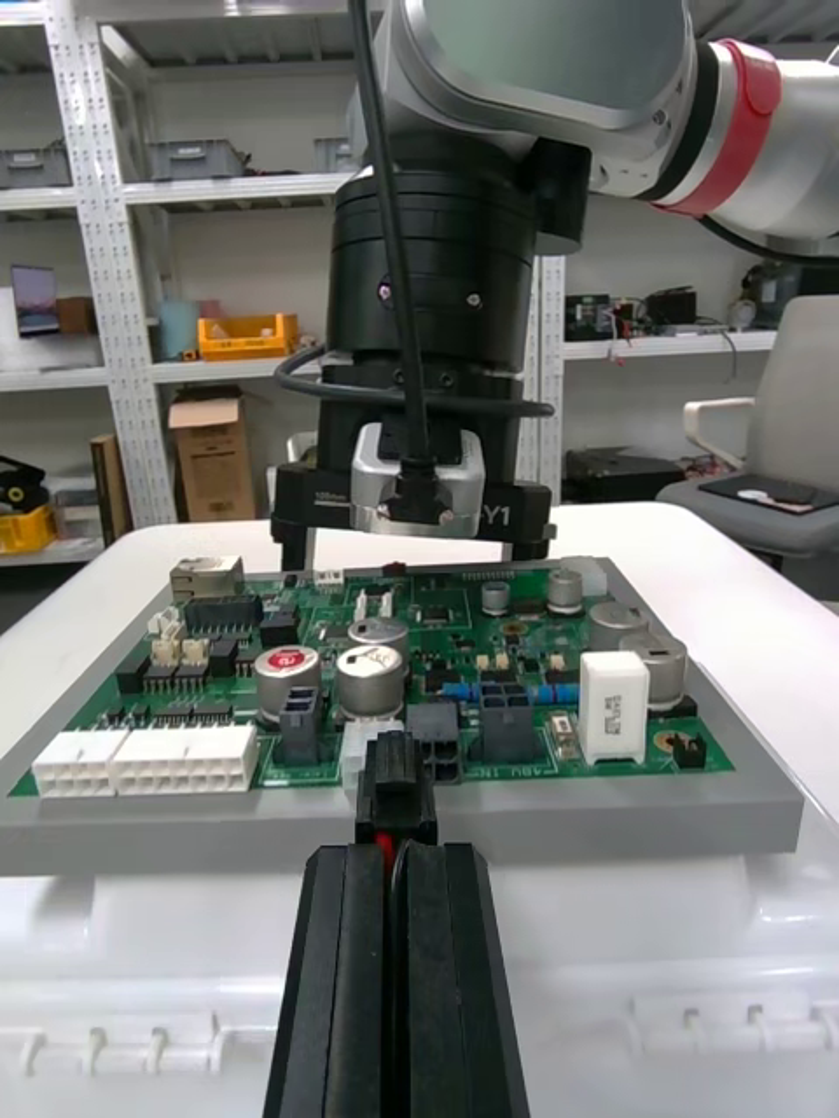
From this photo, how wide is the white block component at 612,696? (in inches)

0.6 inches wide.

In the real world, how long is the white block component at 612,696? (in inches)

1.0 inches, roughly.

